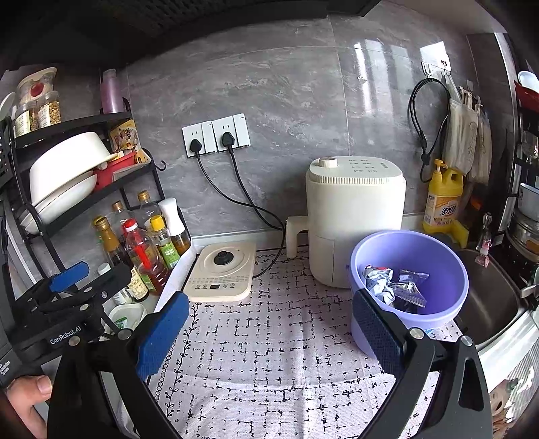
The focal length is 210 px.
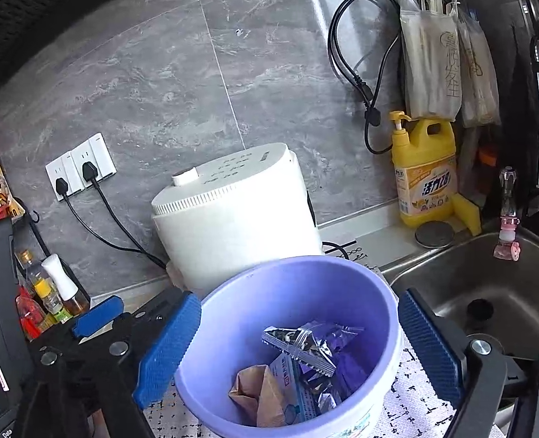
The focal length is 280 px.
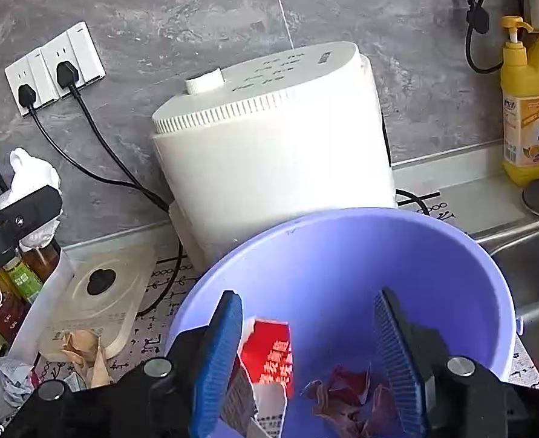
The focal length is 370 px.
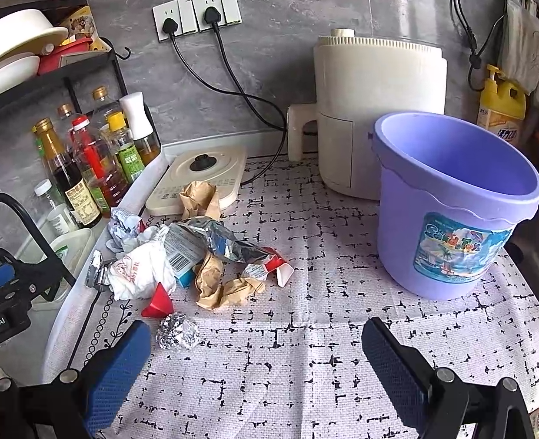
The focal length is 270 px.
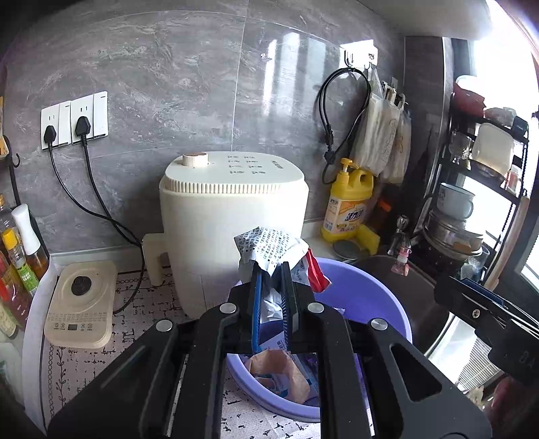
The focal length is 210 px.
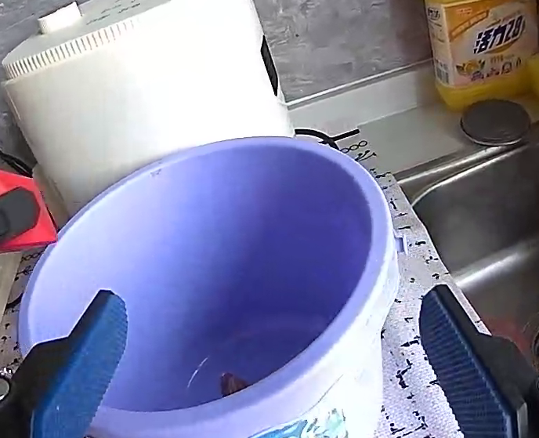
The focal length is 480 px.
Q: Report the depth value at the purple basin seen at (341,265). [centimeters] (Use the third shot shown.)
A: 27.8 cm
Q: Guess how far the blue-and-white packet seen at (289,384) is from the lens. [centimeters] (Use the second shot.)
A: 25.2 cm
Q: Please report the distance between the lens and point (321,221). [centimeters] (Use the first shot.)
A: 37.7 cm
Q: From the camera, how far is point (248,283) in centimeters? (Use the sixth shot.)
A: 35.1 cm
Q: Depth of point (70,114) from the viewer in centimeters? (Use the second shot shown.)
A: 43.1 cm
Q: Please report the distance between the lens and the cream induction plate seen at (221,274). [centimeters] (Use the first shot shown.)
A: 51.2 cm
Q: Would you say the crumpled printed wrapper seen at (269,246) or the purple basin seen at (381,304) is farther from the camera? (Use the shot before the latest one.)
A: the purple basin
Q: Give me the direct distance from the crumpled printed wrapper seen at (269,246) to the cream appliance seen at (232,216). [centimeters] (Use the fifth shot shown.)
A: 10.9 cm
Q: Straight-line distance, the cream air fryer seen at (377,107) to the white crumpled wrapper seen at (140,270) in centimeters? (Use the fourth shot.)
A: 37.2 cm
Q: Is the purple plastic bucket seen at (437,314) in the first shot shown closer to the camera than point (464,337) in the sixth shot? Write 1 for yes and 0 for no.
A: 0
